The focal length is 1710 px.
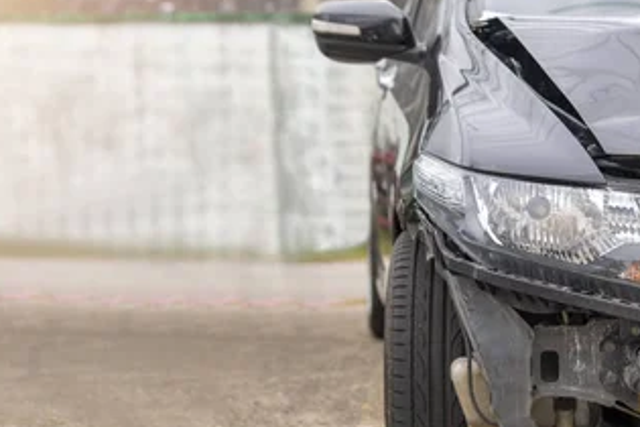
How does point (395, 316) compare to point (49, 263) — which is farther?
point (49, 263)

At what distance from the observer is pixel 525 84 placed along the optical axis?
3.68 metres

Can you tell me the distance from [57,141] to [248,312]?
7.50ft

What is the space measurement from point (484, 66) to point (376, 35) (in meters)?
0.69

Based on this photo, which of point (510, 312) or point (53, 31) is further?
point (53, 31)

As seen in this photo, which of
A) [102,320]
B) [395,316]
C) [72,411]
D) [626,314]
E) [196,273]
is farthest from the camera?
[196,273]

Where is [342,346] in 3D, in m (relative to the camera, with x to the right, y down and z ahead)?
(0.09, 0.52, 6.71)

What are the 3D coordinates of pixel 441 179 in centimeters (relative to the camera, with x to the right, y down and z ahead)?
(25, -7, 351)

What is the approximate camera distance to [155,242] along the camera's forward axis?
9.57m

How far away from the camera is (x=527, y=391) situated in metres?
3.35

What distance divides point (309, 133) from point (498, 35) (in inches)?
225

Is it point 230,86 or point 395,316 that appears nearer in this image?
point 395,316

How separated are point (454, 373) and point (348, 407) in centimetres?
202

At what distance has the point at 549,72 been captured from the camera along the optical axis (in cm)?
369

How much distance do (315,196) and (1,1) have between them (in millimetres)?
10809

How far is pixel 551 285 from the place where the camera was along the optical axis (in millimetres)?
3247

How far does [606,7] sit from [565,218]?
1.24 metres

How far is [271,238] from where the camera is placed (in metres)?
9.62

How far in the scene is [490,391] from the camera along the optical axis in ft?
11.1

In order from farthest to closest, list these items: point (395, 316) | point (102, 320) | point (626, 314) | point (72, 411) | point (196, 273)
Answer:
point (196, 273) → point (102, 320) → point (72, 411) → point (395, 316) → point (626, 314)

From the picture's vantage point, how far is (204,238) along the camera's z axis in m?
9.60

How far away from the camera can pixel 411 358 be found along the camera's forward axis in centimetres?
374

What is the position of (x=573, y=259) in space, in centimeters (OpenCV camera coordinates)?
(48, 9, 324)
